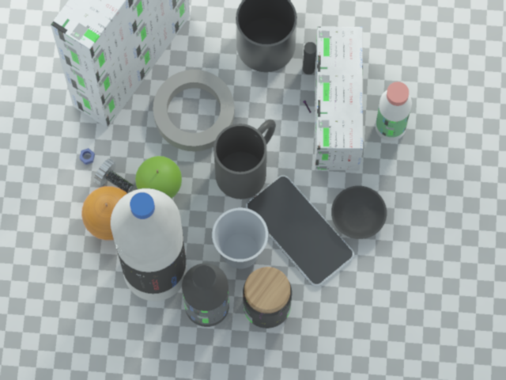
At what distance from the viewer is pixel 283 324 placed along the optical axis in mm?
2474

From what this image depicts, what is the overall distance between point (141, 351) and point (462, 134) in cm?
54.4

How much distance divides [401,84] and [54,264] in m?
0.537

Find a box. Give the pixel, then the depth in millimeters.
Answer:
(338, 98), 2472 millimeters

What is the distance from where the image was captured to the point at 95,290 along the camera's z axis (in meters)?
2.489

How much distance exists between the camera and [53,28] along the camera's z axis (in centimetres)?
229.0

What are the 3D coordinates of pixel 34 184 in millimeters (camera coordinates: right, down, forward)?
(-306, -8, 2535)

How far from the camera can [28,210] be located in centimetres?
252.3

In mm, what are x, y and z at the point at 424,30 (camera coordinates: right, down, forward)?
(247, -229, 2604)

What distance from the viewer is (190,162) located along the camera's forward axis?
254.5cm

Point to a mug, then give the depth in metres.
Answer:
(242,158), 2.542 metres

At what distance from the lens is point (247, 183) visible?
246.3 centimetres

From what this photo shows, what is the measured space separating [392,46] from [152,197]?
0.525 metres

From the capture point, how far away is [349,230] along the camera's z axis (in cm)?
250.6

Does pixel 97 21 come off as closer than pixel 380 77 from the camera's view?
Yes

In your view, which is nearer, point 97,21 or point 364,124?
point 97,21

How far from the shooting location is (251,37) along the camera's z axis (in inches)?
102.24

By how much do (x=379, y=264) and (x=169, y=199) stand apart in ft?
1.202
